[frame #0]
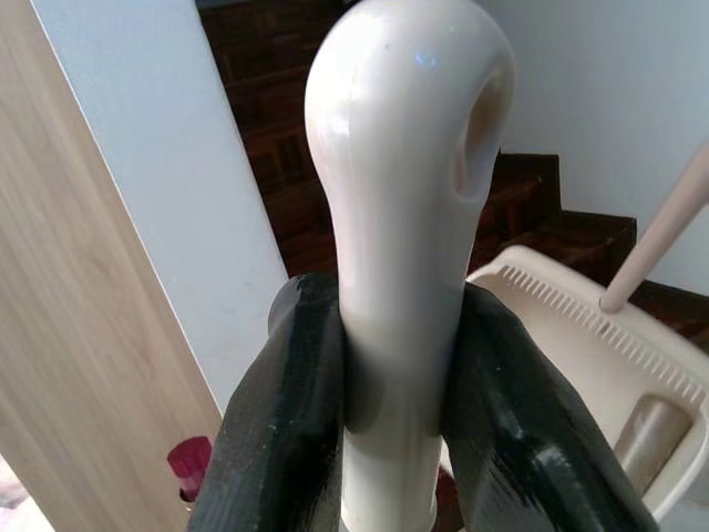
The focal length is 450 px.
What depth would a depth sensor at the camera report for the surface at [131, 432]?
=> About 1.006 m.
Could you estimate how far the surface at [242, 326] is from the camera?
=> About 0.594 m.
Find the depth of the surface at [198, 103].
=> About 0.507 m.
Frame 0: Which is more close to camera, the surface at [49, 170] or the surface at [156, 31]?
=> The surface at [156, 31].
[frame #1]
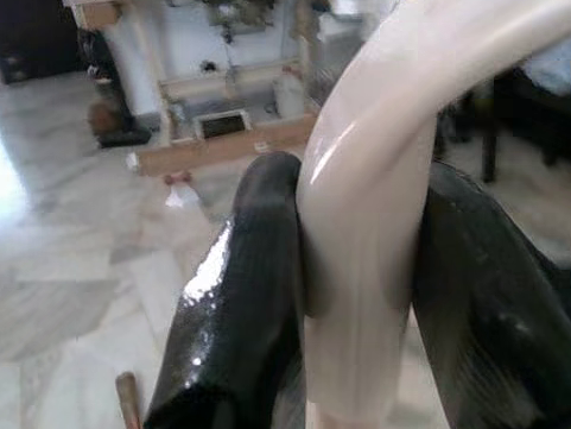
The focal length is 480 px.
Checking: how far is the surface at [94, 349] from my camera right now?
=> About 1.172 m.
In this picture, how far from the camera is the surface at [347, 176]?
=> About 0.065 m.
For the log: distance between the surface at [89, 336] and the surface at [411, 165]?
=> About 1.282 m.
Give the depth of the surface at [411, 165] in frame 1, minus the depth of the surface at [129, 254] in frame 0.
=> -0.848 m.
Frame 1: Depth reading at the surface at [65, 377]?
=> About 1.113 m.
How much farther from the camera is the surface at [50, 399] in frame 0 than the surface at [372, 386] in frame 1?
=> 0.823 m.
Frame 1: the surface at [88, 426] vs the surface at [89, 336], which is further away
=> The surface at [89, 336].
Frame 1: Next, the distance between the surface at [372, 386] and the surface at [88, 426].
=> About 1.058 m.
